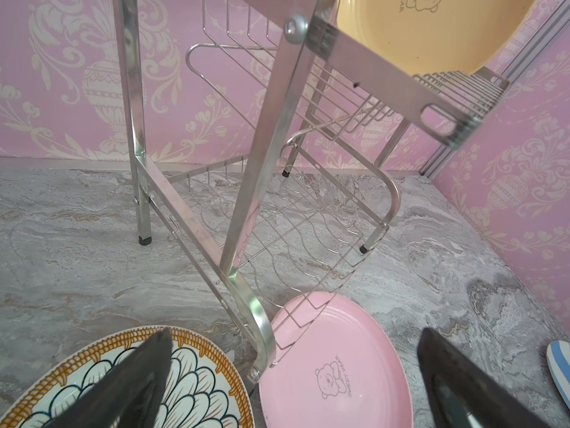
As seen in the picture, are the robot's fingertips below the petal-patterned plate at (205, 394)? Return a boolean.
false
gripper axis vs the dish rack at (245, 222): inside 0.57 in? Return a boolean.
false
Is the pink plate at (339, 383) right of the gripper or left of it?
right
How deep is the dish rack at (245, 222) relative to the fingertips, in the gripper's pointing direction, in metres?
0.085 m
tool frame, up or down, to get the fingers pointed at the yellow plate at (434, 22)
up
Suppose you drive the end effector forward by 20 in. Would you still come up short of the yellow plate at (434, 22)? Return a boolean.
false
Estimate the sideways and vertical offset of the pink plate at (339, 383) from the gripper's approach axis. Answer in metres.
0.060 m to the right, then 0.263 m down
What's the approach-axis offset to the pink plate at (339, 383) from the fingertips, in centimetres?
13.2 cm
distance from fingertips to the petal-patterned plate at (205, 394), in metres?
0.243 m
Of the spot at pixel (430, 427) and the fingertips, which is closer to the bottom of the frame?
the spot at pixel (430, 427)
